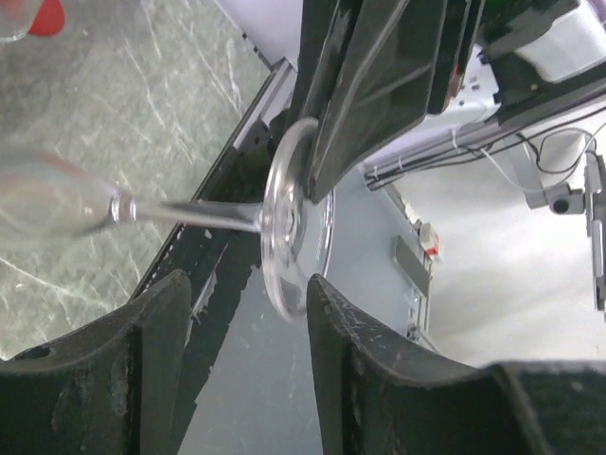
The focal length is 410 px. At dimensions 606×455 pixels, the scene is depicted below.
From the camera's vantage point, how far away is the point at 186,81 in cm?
54.1

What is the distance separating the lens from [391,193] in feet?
3.07

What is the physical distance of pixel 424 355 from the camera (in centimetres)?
7.9

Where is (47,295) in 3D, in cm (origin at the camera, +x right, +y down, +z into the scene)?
(-22.4, 6.0, 33.7)

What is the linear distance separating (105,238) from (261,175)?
236 mm

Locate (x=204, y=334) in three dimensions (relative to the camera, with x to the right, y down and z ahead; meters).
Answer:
(-0.111, 0.119, 0.446)

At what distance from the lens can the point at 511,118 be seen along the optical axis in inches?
19.51

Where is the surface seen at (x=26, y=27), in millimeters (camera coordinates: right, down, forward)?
(-243, -176, 335)

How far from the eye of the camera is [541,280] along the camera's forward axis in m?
1.33

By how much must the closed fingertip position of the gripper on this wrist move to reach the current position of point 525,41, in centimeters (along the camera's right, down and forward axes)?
(16.4, -14.0, 13.2)

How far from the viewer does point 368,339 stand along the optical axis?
8.6cm

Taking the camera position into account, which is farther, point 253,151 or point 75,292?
point 253,151

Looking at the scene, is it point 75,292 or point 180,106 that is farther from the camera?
point 180,106

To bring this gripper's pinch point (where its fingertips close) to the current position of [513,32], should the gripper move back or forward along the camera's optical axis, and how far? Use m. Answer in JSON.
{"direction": "forward", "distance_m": 0.123}

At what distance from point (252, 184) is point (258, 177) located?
13 mm

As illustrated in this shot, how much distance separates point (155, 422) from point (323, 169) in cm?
9.5

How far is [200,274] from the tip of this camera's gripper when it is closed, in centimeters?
33.8

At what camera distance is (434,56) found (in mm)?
169

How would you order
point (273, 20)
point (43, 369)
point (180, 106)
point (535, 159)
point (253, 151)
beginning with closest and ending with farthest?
point (43, 369)
point (180, 106)
point (253, 151)
point (273, 20)
point (535, 159)

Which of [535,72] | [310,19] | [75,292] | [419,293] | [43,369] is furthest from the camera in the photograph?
[419,293]

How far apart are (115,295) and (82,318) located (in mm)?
39

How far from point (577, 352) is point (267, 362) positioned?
1.56 meters

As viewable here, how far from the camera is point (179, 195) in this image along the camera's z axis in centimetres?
47.7

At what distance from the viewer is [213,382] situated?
441 millimetres

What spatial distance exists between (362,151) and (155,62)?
44.1 cm

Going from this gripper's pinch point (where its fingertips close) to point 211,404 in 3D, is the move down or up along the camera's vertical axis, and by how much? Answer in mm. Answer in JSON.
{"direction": "down", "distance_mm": 172}

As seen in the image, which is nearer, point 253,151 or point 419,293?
point 253,151
